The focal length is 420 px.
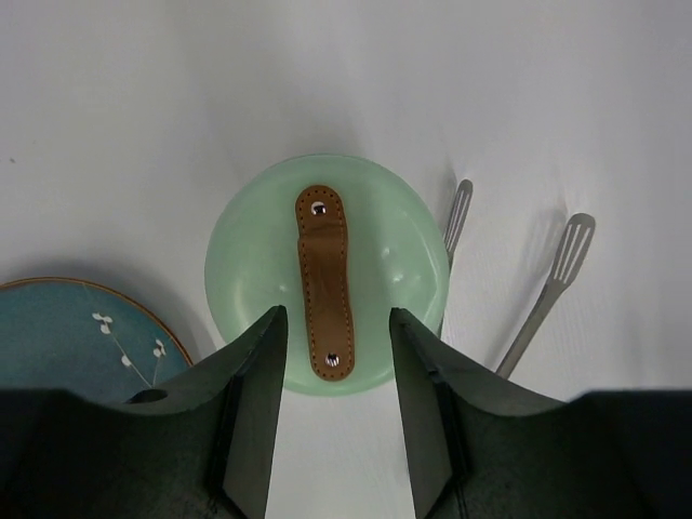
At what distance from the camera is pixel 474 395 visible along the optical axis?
74mm

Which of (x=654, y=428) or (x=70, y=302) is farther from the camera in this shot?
(x=70, y=302)

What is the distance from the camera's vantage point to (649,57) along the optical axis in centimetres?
31.1

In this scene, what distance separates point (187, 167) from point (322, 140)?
10.5cm

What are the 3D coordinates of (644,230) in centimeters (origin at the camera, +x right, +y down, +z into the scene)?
(23.8, -2.6, 33.4)

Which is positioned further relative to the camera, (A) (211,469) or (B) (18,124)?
(B) (18,124)

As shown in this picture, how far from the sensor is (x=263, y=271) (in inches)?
6.87

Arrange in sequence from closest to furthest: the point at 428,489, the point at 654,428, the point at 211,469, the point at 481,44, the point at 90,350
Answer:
the point at 654,428 < the point at 211,469 < the point at 428,489 < the point at 481,44 < the point at 90,350

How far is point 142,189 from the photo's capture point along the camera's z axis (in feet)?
1.058

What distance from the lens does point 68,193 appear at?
0.322 meters

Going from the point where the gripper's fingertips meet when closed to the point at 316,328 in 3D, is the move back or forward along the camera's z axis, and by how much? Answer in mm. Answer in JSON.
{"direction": "forward", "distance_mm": 22}

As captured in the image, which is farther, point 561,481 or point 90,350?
point 90,350

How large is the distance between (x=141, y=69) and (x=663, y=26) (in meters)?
0.386

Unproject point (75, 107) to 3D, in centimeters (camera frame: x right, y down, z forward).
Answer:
(-20.4, -11.7, 31.1)

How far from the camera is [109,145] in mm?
316

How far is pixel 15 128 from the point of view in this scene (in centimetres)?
31.3

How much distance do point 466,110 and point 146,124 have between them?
0.241m

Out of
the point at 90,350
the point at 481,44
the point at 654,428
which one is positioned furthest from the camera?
the point at 90,350

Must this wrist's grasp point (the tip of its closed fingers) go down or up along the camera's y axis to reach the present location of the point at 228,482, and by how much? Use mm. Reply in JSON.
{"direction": "down", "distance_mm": 20}

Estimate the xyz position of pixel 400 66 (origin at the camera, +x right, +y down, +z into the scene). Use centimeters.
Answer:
(3.9, -14.6, 31.0)

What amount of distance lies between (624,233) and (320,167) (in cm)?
28.5

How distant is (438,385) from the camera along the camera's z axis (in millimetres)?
82

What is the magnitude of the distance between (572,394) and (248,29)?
15.37 inches

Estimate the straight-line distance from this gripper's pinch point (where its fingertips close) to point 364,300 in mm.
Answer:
25

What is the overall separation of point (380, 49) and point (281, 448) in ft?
1.089

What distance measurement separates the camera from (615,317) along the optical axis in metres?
0.346

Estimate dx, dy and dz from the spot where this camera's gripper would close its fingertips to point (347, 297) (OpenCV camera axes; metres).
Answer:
(0.002, -0.006, 0.020)
